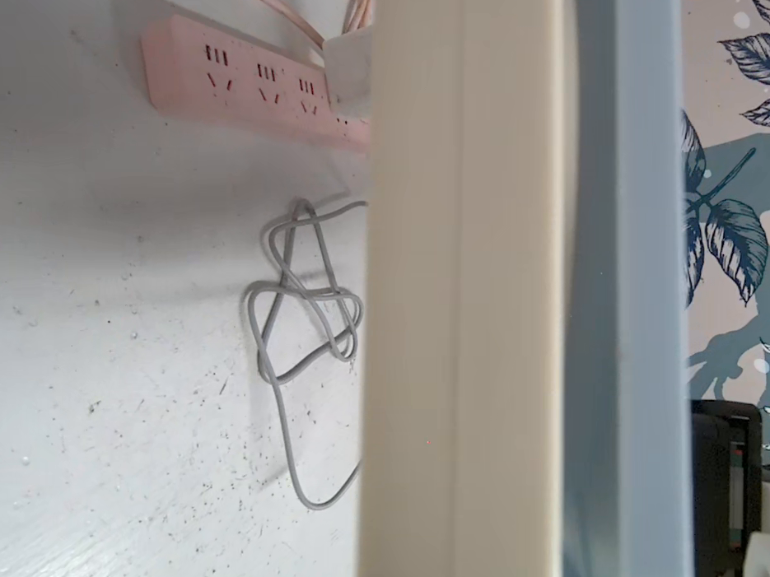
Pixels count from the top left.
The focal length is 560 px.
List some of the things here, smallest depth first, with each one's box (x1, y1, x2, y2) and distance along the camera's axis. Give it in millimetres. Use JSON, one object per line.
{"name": "pink power strip", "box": [141, 15, 370, 153], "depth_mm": 308}
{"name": "gray cable", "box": [244, 199, 367, 511], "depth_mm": 401}

